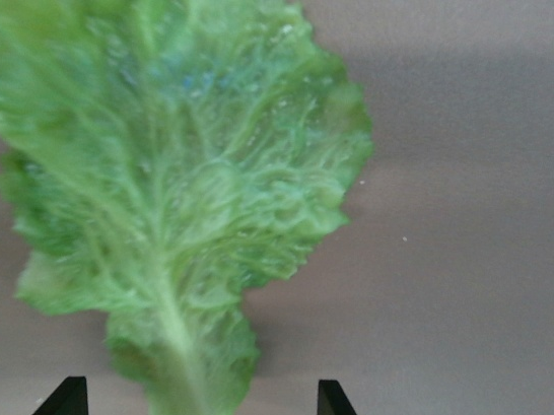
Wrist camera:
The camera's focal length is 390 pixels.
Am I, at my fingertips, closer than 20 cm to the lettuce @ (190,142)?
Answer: yes
